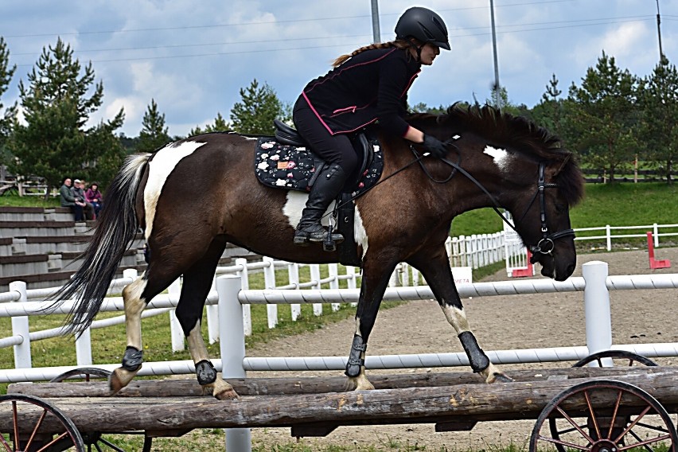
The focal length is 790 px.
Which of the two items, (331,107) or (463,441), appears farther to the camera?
(463,441)

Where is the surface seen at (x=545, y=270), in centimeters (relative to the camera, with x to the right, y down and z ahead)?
(124, 27, 477)

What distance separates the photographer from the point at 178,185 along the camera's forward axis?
4.89 metres

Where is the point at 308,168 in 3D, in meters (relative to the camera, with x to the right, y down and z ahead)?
(-0.19, -0.35, 4.79)

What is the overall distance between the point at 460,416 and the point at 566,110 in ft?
178

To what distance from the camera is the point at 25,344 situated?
7438 mm

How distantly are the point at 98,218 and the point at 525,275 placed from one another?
17490 mm

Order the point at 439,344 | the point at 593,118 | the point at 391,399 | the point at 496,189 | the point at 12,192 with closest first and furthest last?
the point at 391,399 → the point at 496,189 → the point at 439,344 → the point at 12,192 → the point at 593,118

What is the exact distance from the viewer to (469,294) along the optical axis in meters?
5.39

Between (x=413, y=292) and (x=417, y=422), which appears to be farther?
(x=413, y=292)

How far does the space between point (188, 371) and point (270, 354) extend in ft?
15.1

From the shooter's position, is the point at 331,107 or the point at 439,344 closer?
the point at 331,107

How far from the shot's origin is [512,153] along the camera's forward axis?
4855 mm

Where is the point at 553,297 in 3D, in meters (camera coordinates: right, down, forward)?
(4.45, 1.48, 16.45)

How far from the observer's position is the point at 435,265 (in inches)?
198

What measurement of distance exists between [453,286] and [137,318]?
199 centimetres

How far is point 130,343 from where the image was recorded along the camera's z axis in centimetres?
482

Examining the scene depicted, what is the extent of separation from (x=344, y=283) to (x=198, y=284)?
1281 cm

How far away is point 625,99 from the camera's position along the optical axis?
177 ft

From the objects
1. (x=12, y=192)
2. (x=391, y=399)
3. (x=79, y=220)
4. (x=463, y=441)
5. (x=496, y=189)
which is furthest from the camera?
(x=12, y=192)

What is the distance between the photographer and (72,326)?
16.3 feet

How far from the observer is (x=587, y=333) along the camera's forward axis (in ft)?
17.3

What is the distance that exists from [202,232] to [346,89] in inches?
49.1
